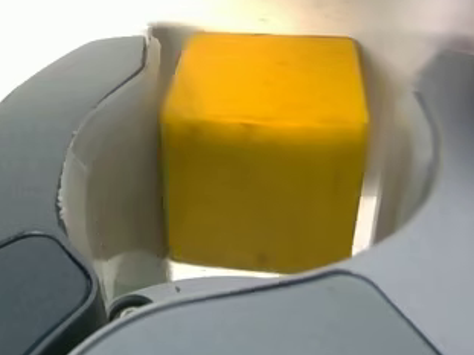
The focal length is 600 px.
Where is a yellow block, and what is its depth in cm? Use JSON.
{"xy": [264, 162], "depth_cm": 11.7}
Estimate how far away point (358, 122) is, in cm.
11.3
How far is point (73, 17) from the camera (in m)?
0.154
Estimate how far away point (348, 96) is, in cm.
12.0
